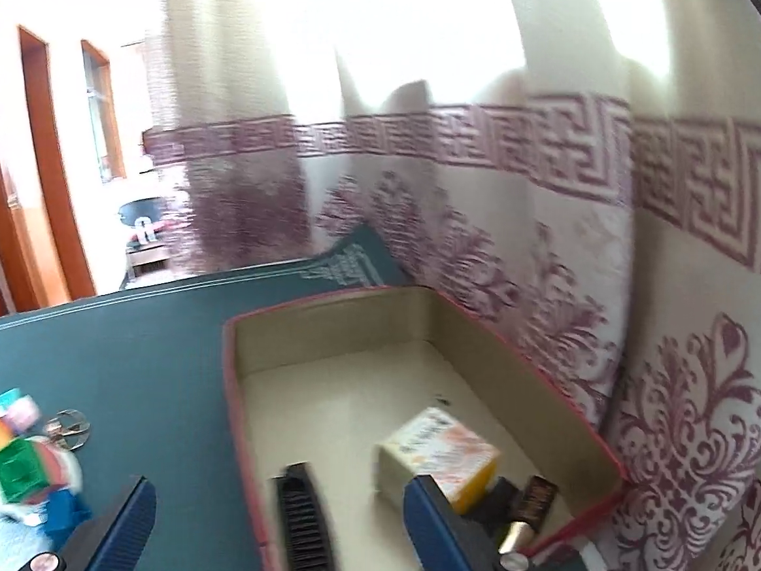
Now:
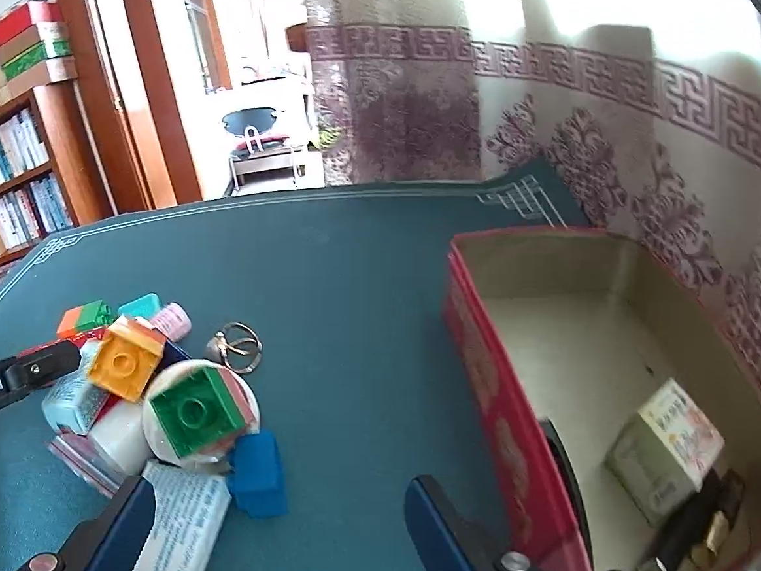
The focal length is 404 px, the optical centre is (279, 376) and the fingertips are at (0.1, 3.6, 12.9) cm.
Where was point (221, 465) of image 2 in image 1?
[42, 515]
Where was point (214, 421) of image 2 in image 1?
[26, 477]
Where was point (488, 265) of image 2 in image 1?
[265, 338]
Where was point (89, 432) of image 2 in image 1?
out of view
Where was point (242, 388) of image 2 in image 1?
[57, 456]
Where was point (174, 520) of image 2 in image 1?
[8, 558]
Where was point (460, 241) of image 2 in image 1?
[238, 321]
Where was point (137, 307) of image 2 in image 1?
[1, 400]
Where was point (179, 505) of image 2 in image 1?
[15, 547]
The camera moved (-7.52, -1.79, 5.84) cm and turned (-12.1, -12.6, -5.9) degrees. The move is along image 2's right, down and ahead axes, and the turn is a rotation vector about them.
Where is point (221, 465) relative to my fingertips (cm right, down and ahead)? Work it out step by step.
Same point in image 1: (42, 515)
Lens distortion: too large to triangulate
Depth by eye ≈ 20.0 cm
Right of the camera = (x - centre x) * depth / focal length = (221 - 279) * 20.0 / 404 = -2.9 cm
Down from the camera = (y - centre y) * depth / focal length = (465 - 376) * 20.0 / 404 = 4.4 cm
From the fingertips = (right, down, depth) - fingertips = (-2.9, 4.4, 20.0) - (0.1, 3.6, 12.9) = (-3.0, 0.8, 7.1) cm
If I closed now, would that point be between the fingertips? no
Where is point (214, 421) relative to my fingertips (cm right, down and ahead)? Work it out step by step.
Same point in image 1: (26, 477)
Lens distortion: too large to triangulate
Depth by eye ≈ 17.5 cm
Right of the camera = (x - centre x) * depth / focal length = (214 - 279) * 17.5 / 404 = -2.8 cm
Down from the camera = (y - centre y) * depth / focal length = (421 - 376) * 17.5 / 404 = 1.9 cm
From the fingertips = (right, down, depth) - fingertips = (-2.8, 1.9, 17.5) - (0.1, 3.6, 12.9) = (-2.9, -1.7, 4.6) cm
If I closed now, would that point be between the fingertips? no
